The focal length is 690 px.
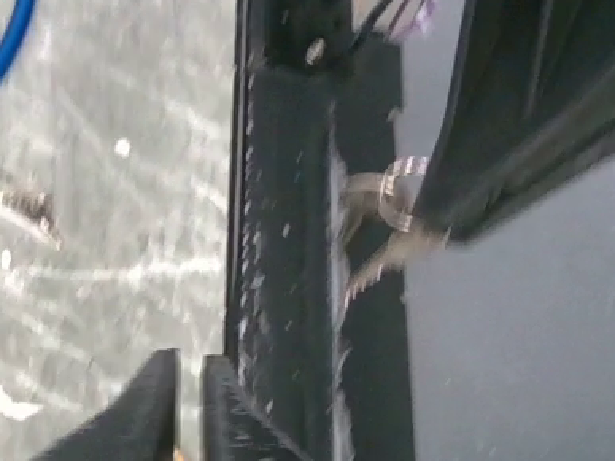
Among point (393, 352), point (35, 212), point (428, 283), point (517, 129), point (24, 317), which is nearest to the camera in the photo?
point (517, 129)

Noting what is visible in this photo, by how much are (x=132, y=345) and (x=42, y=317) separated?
5.5 centimetres

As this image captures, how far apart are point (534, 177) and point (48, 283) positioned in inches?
11.65

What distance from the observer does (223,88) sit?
1.603 feet

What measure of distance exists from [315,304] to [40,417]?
0.606ft

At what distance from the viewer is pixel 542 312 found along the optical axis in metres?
0.52

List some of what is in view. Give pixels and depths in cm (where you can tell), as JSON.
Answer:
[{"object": "silvery key", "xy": [375, 272]}, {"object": "black rail", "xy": [288, 218], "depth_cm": 46.7}]

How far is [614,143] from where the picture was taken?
17.5cm

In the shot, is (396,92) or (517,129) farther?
(396,92)

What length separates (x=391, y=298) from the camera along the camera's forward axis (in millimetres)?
472

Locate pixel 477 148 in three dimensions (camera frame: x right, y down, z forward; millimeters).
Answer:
(42, -20, 183)

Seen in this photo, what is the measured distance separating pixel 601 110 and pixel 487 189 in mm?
30

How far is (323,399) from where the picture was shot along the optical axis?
42.3cm

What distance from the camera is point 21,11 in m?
0.44

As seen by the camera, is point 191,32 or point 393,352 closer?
point 393,352

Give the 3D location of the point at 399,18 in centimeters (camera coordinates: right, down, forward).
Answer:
(7.1, -16.8, 57.7)

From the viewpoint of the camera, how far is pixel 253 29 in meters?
0.52

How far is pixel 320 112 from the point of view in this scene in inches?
20.09
